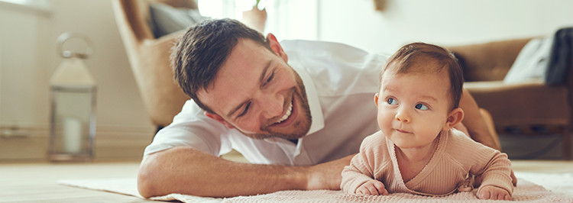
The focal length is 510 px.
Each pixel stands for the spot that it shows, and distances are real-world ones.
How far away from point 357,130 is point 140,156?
218 centimetres

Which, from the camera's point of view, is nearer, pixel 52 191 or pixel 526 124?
pixel 52 191

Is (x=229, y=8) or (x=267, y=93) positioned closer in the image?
(x=267, y=93)

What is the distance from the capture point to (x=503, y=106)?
109 inches

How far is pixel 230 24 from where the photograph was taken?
114 centimetres

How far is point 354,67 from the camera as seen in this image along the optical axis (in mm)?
1264

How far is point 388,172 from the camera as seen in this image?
0.92 meters

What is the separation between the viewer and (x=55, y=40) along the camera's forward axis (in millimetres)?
2836

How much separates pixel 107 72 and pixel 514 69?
2.44 m

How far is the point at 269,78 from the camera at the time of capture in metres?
1.07

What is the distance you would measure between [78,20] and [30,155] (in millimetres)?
810

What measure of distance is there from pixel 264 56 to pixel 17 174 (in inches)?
47.4

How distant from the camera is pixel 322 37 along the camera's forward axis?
4.62 metres

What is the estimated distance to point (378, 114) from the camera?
0.84m

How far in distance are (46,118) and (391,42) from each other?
270 centimetres

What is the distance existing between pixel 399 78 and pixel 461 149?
0.61 ft

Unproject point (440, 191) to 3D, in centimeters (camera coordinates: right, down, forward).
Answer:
(28, 16, 92)

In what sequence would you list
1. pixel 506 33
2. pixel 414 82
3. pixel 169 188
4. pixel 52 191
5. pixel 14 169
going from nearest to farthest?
1. pixel 414 82
2. pixel 169 188
3. pixel 52 191
4. pixel 14 169
5. pixel 506 33

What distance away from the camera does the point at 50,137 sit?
2.61 meters

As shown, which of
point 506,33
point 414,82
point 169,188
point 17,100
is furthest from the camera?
point 506,33

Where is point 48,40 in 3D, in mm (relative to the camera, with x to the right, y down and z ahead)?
(-1316, -340, 2805)

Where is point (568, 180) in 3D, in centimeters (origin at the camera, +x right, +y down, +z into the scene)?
(78, 22, 141)

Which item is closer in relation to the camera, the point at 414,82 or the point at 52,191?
the point at 414,82
